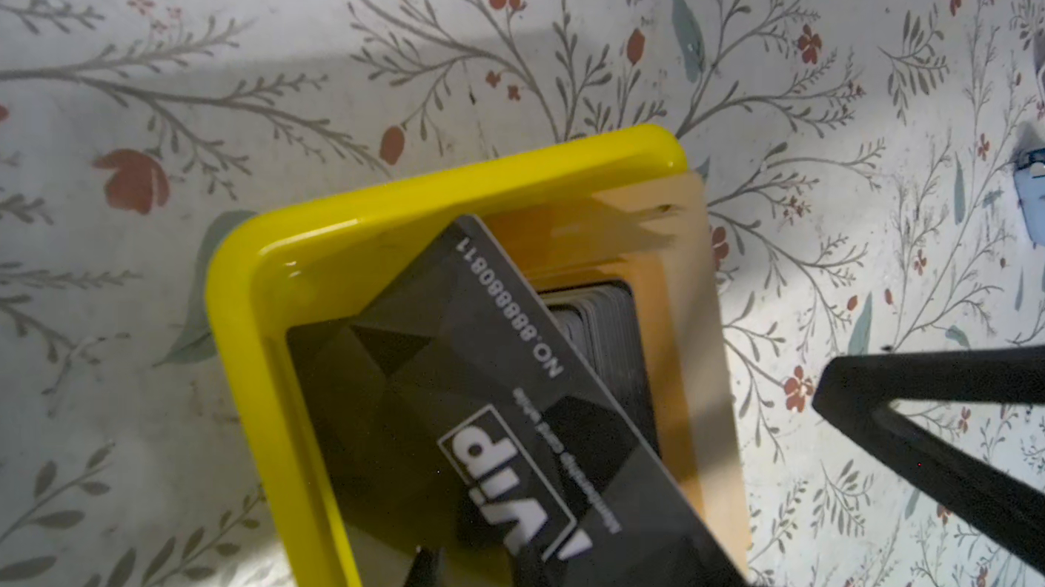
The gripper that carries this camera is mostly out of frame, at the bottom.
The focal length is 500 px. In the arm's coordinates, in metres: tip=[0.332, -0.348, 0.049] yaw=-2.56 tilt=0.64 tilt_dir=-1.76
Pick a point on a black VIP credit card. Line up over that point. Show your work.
Black VIP credit card: at (485, 454)
Spot straight below the gripper: (466, 578)
Error right in the image ~ 0.002 m
Error up in the image ~ 0.024 m
Image right, in the arm's axes = (cos(yaw), sin(yaw)) = (cos(-2.56), sin(-2.56)) = (-0.836, -0.549)
Image up, in the arm's axes = (-sin(yaw), cos(yaw)) = (0.549, -0.836)
Move = error right * image right + error up * image up = 0.002 * (-0.836, -0.549) + 0.024 * (0.549, -0.836) = (0.012, -0.021) m
Goal = tip + move = (0.332, -0.348) + (0.012, -0.021) = (0.344, -0.369) m
Distance to move = sqrt(0.012**2 + (-0.021)**2) = 0.024 m
Lined up to begin with (within 0.02 m)? 0.024 >= 0.02, so no
